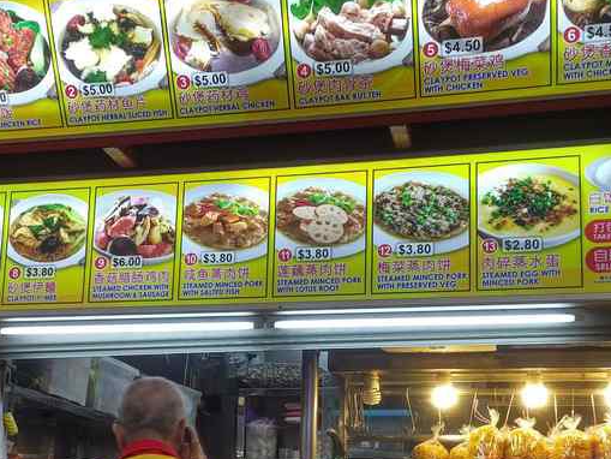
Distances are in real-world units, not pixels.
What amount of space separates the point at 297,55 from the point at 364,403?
1.74 meters

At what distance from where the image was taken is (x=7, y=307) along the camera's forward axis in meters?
4.82

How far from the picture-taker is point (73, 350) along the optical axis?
16.5 feet

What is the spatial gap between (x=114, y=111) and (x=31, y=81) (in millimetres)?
452

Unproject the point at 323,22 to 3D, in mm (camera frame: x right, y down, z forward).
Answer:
(76, -918, 4556)

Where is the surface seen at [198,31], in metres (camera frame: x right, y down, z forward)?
(-0.50, -0.91, 4.67)

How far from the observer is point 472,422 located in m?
4.93

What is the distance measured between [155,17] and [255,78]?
1.83 ft

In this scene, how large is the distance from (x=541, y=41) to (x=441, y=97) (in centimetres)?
48

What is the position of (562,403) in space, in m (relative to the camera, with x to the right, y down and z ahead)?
(1.24, 0.84, 4.86)

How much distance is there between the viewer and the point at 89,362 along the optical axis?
6.12 meters

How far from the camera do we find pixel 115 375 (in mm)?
6394

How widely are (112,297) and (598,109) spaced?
2.45 meters

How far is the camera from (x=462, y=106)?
14.8 feet

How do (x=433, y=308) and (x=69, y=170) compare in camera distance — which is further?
(x=69, y=170)

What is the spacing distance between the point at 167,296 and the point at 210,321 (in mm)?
253

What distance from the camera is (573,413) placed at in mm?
4833

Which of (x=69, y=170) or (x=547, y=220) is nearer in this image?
(x=547, y=220)

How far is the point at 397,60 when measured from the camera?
178 inches

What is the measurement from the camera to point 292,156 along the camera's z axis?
5073mm
